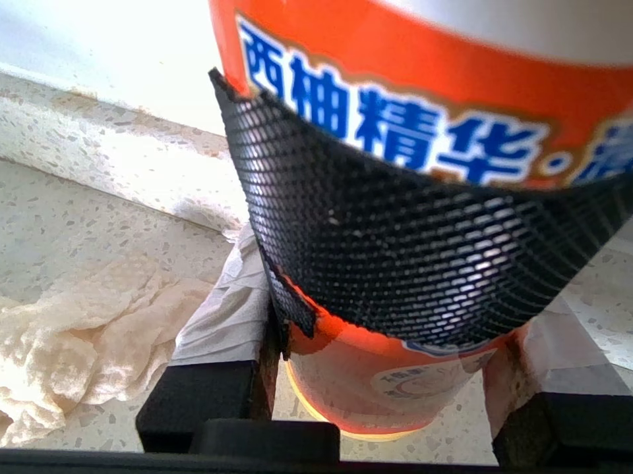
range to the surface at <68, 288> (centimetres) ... 16.3
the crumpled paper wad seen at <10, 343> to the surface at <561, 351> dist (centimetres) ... 14.6
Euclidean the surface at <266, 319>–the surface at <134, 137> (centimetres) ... 10.6
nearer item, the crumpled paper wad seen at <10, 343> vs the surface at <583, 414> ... surface at <583, 414>
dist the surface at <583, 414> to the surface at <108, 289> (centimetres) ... 15.6
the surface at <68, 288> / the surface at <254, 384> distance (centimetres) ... 11.5
